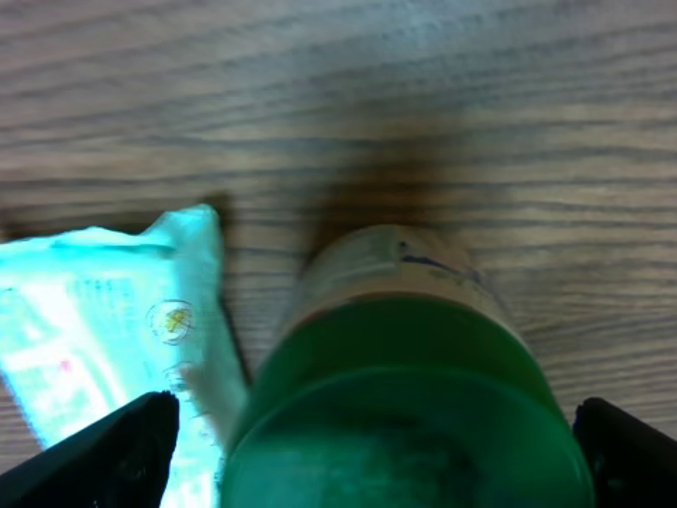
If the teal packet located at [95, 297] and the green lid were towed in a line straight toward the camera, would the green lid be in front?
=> yes
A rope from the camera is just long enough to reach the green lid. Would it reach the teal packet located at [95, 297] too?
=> no
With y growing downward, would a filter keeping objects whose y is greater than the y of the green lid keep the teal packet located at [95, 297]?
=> no
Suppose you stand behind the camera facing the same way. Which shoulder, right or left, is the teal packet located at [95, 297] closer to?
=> left
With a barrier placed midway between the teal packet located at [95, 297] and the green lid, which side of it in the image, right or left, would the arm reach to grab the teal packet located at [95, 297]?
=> left
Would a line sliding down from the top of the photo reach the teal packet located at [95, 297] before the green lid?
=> yes
